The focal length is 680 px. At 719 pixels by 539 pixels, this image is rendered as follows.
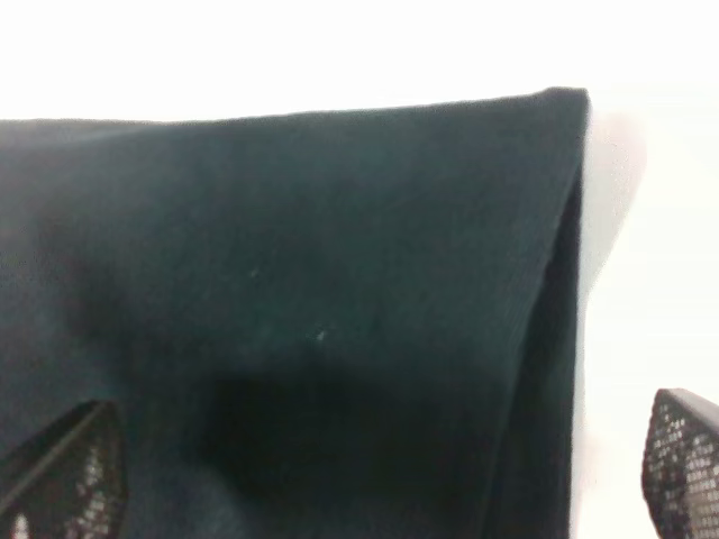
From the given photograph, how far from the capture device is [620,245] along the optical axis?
137mm

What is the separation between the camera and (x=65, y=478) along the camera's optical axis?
0.103 meters

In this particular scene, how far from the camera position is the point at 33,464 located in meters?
0.095

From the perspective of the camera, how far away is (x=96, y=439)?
0.368ft

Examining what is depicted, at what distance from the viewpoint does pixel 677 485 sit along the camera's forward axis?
0.117 meters

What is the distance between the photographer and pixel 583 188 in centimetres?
13.5

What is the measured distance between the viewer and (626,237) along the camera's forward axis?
0.136 m

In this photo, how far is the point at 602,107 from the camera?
0.130 metres

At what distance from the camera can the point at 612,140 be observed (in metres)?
0.132

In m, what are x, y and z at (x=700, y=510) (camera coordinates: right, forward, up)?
(0.054, 0.110, -0.038)

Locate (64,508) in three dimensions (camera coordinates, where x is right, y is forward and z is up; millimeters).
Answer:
(-44, 103, -36)

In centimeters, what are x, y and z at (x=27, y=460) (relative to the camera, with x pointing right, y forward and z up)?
(-4.6, 9.5, -2.6)
